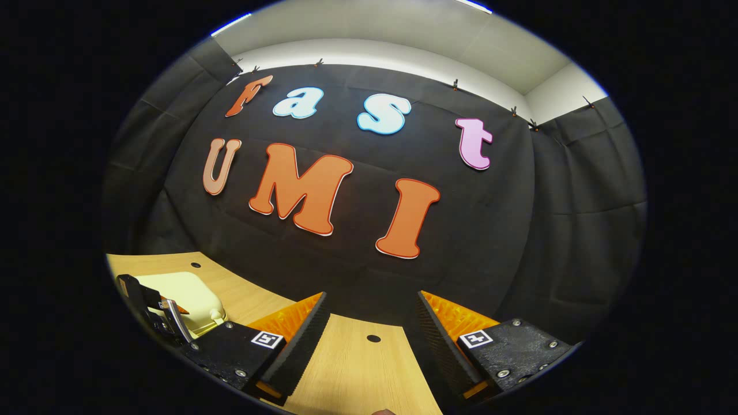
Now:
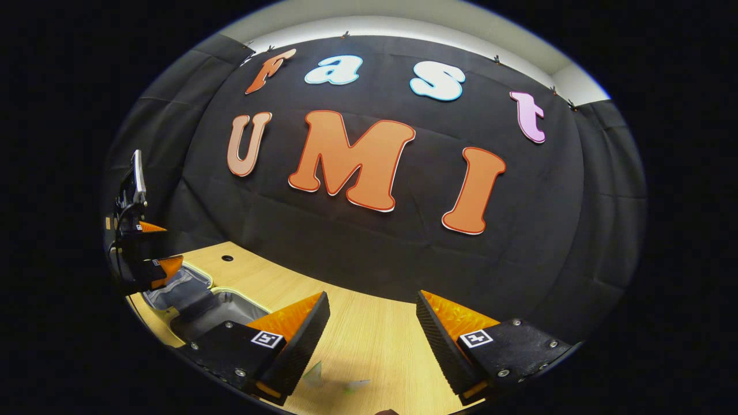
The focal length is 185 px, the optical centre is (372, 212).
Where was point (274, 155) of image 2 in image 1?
[240, 180]
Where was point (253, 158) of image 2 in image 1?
[223, 180]
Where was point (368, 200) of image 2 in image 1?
[310, 225]
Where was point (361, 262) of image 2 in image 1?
[305, 278]
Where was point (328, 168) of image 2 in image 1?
[280, 195]
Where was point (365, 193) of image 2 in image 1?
[308, 219]
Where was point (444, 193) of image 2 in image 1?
[378, 221]
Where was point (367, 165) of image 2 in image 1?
[311, 195]
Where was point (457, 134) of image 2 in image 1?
[392, 166]
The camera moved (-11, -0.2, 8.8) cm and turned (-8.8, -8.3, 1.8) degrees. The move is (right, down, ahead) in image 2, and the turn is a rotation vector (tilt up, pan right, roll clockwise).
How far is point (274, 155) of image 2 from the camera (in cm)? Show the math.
Same point in image 1: (240, 180)
Lens distortion: too large to triangulate
Depth ≈ 56.9 cm
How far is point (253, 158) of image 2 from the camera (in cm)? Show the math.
Same point in image 1: (223, 180)
Lens distortion: too large to triangulate
Depth ≈ 57.4 cm
